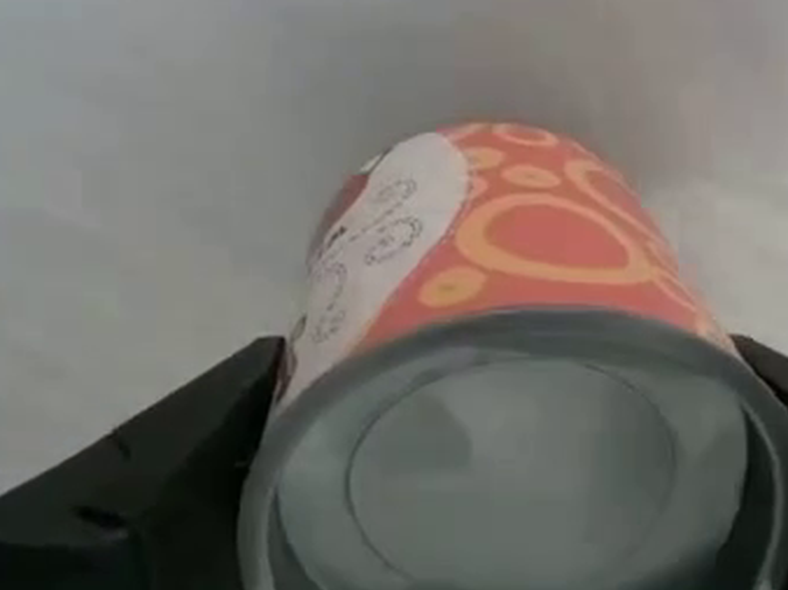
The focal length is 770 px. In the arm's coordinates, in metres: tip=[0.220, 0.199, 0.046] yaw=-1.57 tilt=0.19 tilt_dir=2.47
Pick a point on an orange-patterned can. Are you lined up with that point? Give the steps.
Orange-patterned can: at (514, 416)
Spot straight below the gripper: (521, 381)
Offset right in the image ~ -0.001 m
Offset up in the image ~ 0.012 m (measured parallel to the ground, though from here the point appears below the landing spot)
Image right, in the arm's axes = (cos(yaw), sin(yaw)) = (cos(-1.57), sin(-1.57)) = (0.001, -1.000)
Image up, in the arm's axes = (-sin(yaw), cos(yaw)) = (1.000, 0.001)
Move = offset right * image right + offset up * image up = -0.001 * (0.001, -1.000) + 0.012 * (1.000, 0.001) = (0.012, 0.001) m
Target = tip + move = (0.220, 0.199) + (0.012, 0.001) = (0.232, 0.200) m
Distance to move = sqrt(0.012**2 + 0.001**2) = 0.012 m
Lined up (within 0.02 m)? 0.012 < 0.02, so yes
